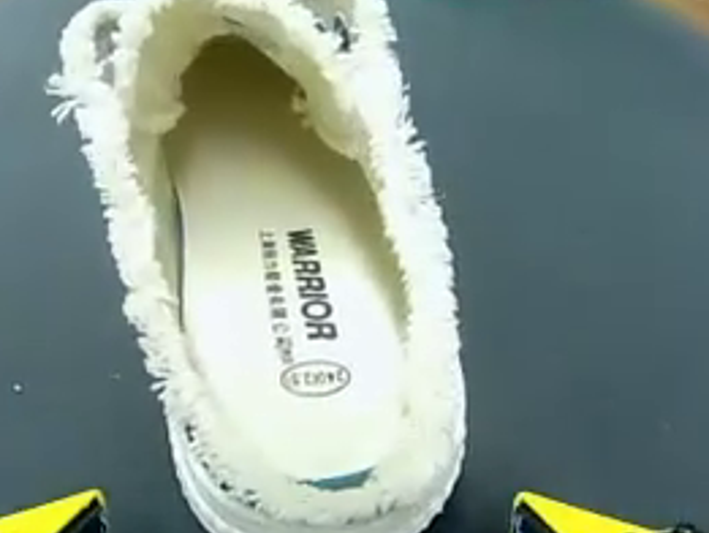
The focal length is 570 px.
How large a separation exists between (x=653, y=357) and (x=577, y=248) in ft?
0.19

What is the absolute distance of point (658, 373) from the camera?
0.576 ft

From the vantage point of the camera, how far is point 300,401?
10.1 cm

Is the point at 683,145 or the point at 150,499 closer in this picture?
the point at 150,499

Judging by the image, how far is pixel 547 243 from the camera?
0.22 m

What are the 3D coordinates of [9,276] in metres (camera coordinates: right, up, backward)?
(-0.143, -0.003, -0.206)

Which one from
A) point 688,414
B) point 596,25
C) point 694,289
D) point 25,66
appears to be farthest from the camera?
point 596,25

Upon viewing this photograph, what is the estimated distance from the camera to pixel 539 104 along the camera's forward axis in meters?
0.30

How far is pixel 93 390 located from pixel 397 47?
0.935 ft

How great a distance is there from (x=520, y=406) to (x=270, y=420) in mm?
99

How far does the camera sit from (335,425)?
0.10m

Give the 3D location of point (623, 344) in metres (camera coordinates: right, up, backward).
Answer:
(0.096, -0.027, -0.185)

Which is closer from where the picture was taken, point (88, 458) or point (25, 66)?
point (88, 458)

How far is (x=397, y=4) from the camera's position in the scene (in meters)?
0.42

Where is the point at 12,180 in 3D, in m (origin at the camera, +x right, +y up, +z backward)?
(-0.177, 0.046, -0.256)

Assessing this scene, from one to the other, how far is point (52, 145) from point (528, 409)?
10.63 inches

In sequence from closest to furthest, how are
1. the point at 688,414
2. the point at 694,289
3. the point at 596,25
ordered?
the point at 688,414 < the point at 694,289 < the point at 596,25

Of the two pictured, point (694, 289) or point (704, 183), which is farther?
point (704, 183)

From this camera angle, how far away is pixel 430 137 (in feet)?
0.91

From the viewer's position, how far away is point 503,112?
0.970 feet

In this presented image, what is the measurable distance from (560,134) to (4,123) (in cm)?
32.9

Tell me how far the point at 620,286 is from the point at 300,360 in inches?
5.89

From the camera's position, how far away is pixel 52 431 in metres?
0.16
